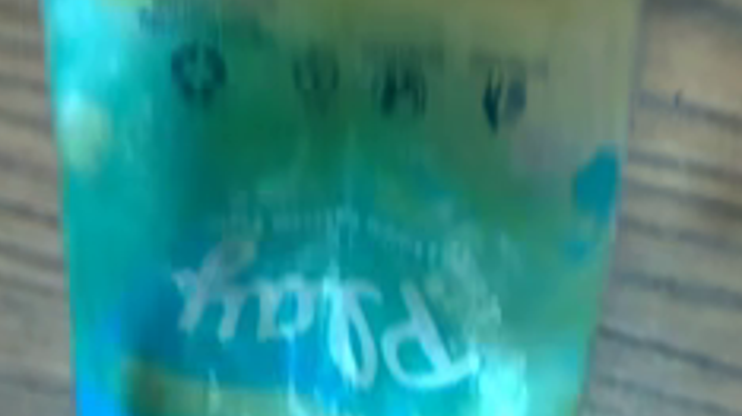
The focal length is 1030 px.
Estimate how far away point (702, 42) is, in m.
0.11
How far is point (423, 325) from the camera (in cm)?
9.1
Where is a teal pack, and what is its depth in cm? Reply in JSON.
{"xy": [344, 68], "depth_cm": 8.3}
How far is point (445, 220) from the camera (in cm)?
8.7
